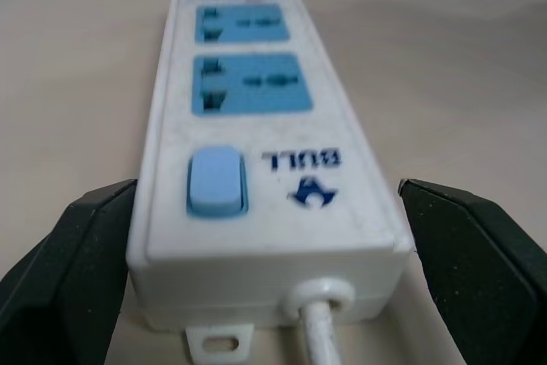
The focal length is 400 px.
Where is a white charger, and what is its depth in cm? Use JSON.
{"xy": [267, 222], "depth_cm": 8.3}
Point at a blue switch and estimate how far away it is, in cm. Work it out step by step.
Position in the image: (216, 195)
Opposite edges: (188, 182), (244, 182)
Apparent span = 244 - 188 = 56 px
True span ≈ 1.2 cm
Depth = focal length * true span / apparent span = 400 * 1.2 / 56 = 8.6 cm
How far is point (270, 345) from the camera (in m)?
0.101
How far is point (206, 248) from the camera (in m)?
0.078
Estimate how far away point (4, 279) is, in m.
0.063
